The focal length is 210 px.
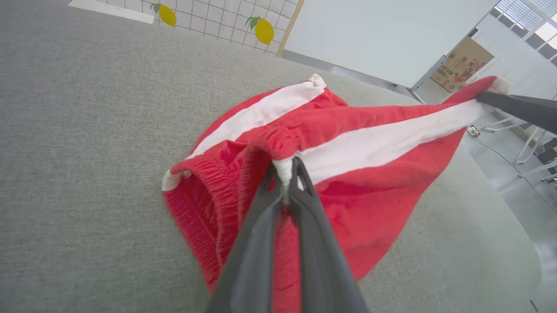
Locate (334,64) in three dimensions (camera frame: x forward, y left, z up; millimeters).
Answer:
(1224, -334, 487)

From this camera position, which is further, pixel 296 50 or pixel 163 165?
pixel 296 50

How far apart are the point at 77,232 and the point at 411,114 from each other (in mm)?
262

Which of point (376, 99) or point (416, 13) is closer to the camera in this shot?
point (376, 99)

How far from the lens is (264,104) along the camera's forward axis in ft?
0.812

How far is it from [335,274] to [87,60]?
27.8 cm

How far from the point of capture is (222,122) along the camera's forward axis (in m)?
0.211

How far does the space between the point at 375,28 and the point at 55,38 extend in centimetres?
126.2

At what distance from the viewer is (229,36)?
798mm

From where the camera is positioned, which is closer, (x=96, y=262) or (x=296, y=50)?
(x=96, y=262)

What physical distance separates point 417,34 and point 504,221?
119.0 centimetres

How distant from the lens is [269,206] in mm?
76

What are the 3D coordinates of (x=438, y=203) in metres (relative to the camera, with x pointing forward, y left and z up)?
(0.304, -0.237, -0.080)

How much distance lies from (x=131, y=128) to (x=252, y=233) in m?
0.167

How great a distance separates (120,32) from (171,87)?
0.369ft

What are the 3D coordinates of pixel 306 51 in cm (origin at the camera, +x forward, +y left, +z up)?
(111.4, -15.3, 51.2)

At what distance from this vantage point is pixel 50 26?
0.699 ft

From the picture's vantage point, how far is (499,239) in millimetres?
326

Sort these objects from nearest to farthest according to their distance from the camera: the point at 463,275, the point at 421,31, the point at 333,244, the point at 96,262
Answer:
the point at 333,244, the point at 96,262, the point at 463,275, the point at 421,31

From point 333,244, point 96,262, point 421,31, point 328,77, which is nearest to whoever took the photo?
point 333,244

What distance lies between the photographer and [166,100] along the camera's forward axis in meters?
0.210

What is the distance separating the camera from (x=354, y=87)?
434 millimetres

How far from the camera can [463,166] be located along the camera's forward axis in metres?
0.427
